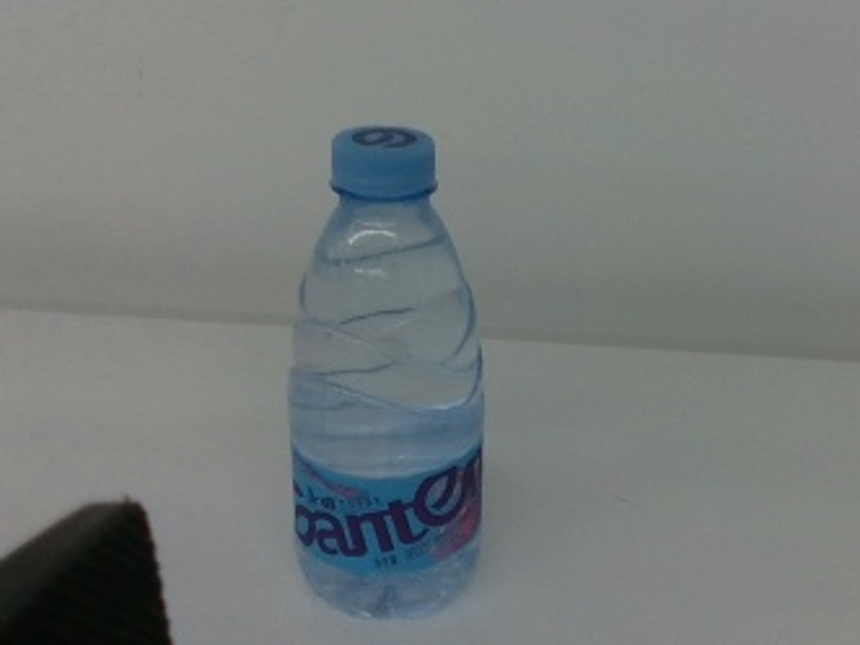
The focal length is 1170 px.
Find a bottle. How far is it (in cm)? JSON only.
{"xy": [387, 356], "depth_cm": 36.2}
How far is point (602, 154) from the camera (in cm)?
61.8
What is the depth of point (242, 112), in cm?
61.4
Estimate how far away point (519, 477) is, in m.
0.493
